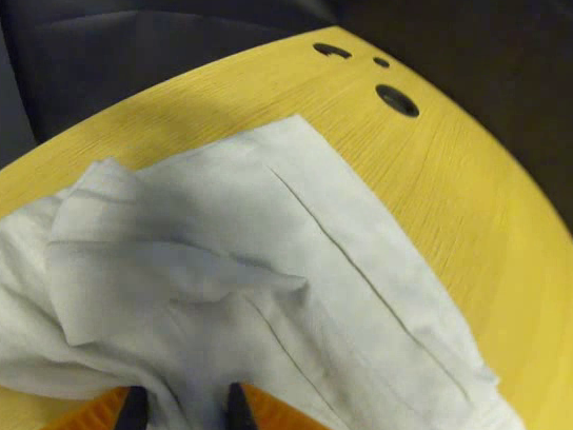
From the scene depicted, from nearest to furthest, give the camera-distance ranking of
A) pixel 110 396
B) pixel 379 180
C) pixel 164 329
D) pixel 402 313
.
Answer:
pixel 110 396 → pixel 164 329 → pixel 402 313 → pixel 379 180

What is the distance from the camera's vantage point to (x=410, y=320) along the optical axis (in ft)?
0.68

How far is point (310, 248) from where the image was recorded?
209mm

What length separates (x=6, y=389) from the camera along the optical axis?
0.10 m

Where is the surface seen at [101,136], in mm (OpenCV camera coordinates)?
(-124, -66, 205)

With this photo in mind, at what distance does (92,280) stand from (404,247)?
8.32 inches

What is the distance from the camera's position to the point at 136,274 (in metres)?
0.15

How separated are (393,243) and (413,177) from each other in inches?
4.11

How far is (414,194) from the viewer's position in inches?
11.66

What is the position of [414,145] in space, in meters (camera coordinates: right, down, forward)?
(0.144, -0.085, 0.347)

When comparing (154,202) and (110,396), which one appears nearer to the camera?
(110,396)

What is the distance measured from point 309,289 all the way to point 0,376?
17.3 centimetres

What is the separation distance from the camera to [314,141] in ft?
0.89

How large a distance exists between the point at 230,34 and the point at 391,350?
1.735 ft

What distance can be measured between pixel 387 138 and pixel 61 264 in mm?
313

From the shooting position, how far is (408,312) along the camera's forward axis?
0.688ft

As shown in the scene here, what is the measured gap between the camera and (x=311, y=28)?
1.647 feet

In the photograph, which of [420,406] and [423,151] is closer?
[420,406]

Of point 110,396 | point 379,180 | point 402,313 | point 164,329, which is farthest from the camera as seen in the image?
point 379,180

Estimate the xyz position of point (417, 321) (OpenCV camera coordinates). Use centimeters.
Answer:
(9.4, 7.7, 20.8)

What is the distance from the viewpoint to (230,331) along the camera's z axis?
15.6 centimetres

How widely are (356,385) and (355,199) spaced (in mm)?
145

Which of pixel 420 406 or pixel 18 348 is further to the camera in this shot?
pixel 420 406
